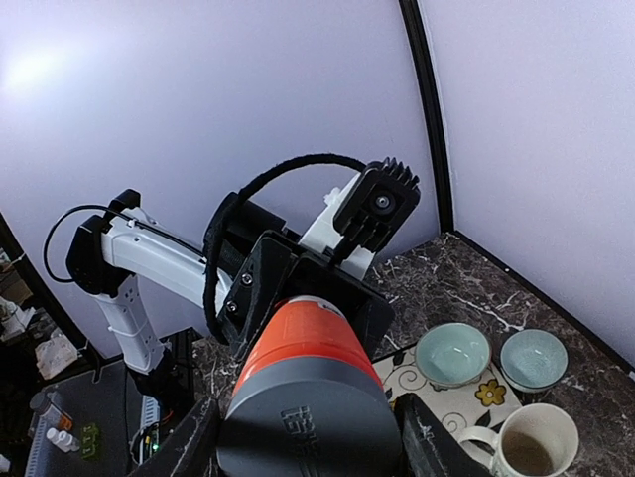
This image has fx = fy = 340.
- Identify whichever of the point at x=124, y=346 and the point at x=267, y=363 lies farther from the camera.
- the point at x=124, y=346
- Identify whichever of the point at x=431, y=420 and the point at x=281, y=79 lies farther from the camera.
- the point at x=281, y=79
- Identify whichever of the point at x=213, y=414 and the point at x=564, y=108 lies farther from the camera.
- the point at x=564, y=108
